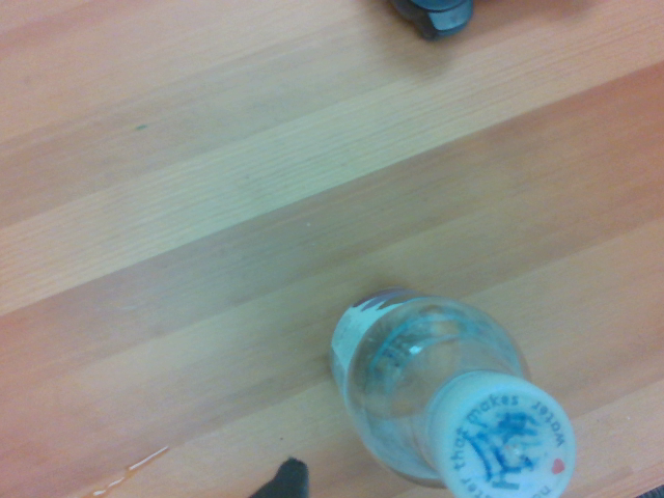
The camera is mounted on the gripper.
Measured in 3D, the distance from the surface at <469, 197> to the surface at <62, 448> is 0.259 m.
The camera's distance to the surface at <469, 197> is greater than its distance to the surface at <379, 432> by 0.149 m.
The surface at <379, 432> and the surface at <98, 449> are 0.191 m apart.
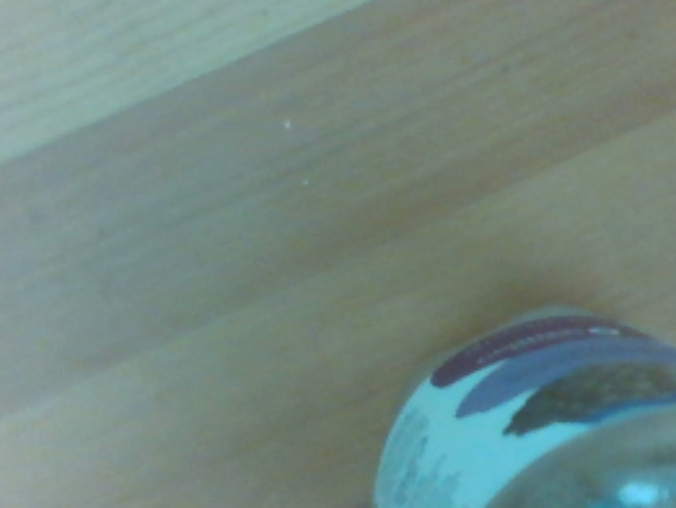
Measured in 3D, the distance from the surface at <433, 351> to the surface at <164, 335> is 0.050 m.
The surface at <164, 294> and the surface at <501, 146> are 0.068 m apart.
